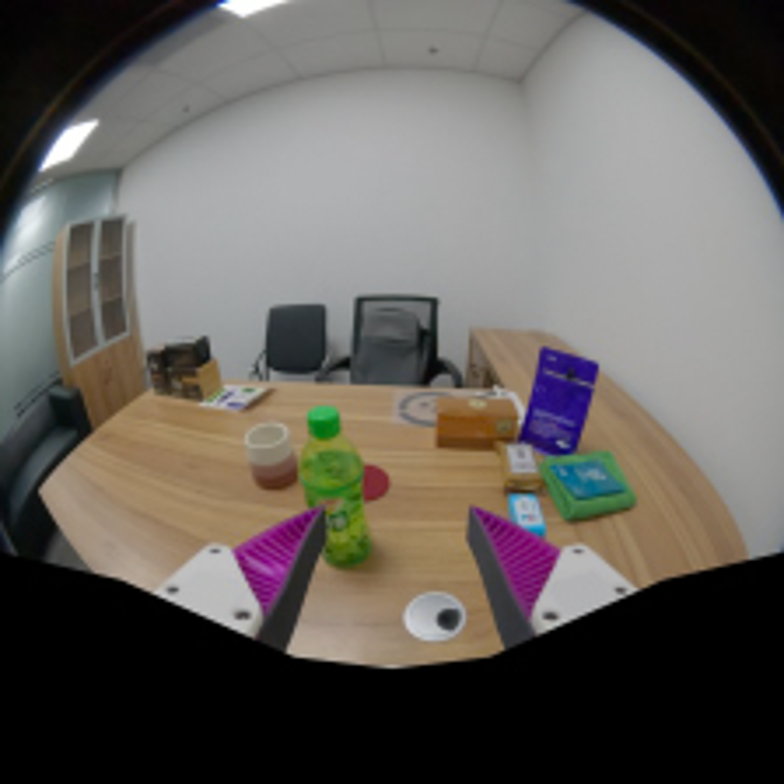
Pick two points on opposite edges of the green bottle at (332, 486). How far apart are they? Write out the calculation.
Real size ~ 5.9 cm
Edges: (303, 489), (363, 483)
Size in the image = sqrt((363 - 303)**2 + (489 - 483)**2) = 60 px
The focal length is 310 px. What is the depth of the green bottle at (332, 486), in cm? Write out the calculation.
Distance from the camera = focal length * real size / size in the image = 310 * 5.9 / 60 = 30.5 cm
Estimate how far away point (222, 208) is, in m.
1.506
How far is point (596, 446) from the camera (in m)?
0.540
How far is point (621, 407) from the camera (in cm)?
69.6
